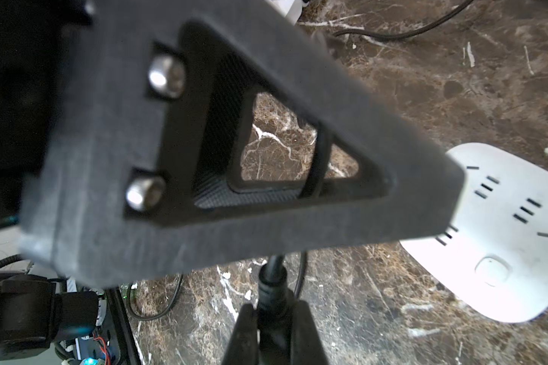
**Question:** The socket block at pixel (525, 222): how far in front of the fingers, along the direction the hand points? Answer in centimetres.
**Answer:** The socket block at pixel (525, 222) is 7.5 centimetres ahead.

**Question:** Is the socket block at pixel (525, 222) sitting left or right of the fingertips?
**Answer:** Right, judging by the image.

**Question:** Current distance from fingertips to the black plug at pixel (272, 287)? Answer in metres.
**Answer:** I estimate 0.019 metres.

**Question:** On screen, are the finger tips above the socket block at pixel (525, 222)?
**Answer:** No.

